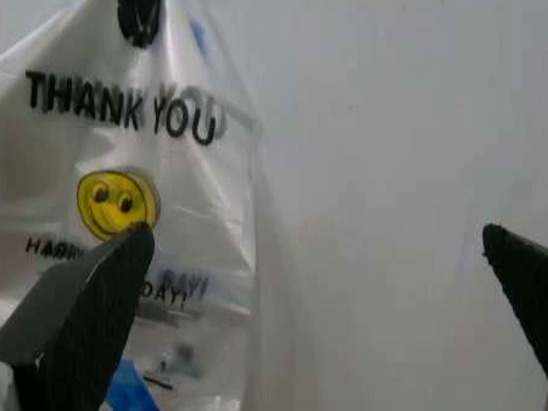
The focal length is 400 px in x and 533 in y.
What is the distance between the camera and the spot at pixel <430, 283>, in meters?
Its depth is about 0.441 meters.
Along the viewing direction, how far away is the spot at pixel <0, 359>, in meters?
About 0.069 meters from the camera.
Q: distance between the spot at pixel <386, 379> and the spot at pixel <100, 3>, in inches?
Looks like 17.7 inches.
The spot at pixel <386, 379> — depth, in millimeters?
It's 449 millimeters away.
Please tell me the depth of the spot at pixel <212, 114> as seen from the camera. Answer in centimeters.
It's 41.8 centimeters away.
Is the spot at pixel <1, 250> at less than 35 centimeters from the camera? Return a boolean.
false
